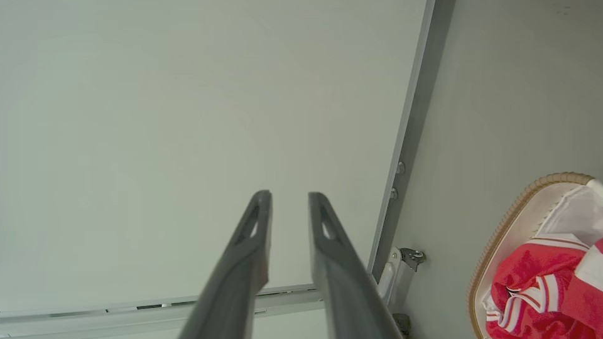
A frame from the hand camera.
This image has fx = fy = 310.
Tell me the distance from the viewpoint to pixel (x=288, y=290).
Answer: about 106.0 cm
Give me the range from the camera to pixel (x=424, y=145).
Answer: about 88.5 cm
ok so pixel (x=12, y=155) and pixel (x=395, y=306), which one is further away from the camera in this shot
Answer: pixel (x=395, y=306)
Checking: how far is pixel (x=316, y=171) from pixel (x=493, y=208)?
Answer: about 41.3 cm
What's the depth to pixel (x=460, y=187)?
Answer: about 74.9 cm
